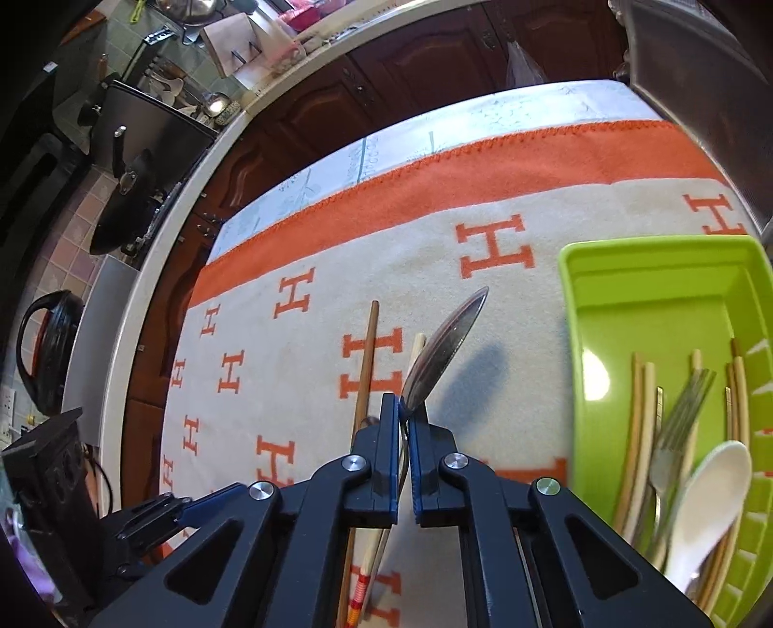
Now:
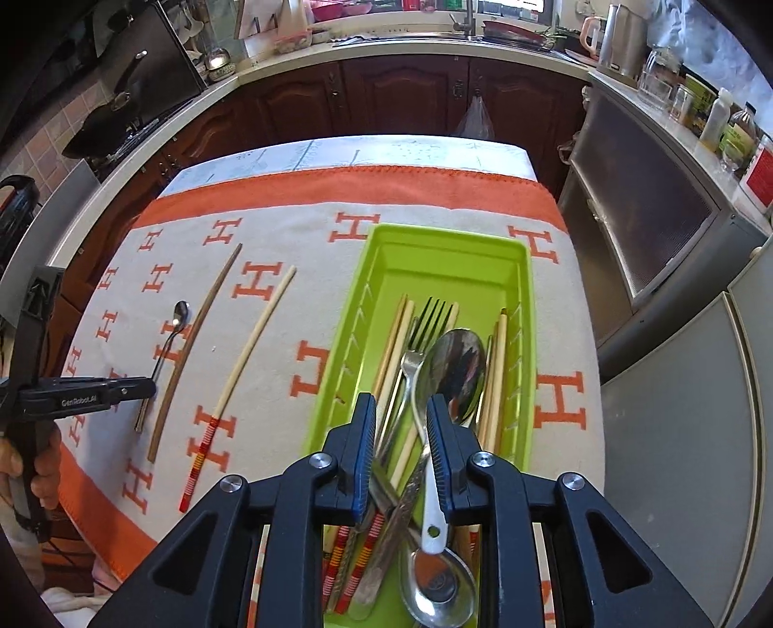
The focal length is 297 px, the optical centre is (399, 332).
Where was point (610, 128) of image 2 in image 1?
[661, 38]
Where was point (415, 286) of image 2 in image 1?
[626, 330]
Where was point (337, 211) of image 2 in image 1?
[454, 224]
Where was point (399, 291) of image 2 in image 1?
[608, 345]
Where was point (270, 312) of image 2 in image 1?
hidden
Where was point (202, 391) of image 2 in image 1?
hidden
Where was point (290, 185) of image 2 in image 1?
[364, 202]
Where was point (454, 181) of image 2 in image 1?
[588, 142]
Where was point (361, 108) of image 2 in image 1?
[395, 93]
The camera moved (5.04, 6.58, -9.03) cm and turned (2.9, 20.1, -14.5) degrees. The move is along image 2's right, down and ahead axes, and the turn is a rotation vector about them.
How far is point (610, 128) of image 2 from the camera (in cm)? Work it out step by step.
Same point in image 1: (661, 38)
Lens distortion: too large to triangulate
Depth ≈ 46.8 cm
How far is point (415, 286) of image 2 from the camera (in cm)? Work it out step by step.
Same point in image 1: (626, 330)
Lens distortion: too large to triangulate
Depth ≈ 23.8 cm
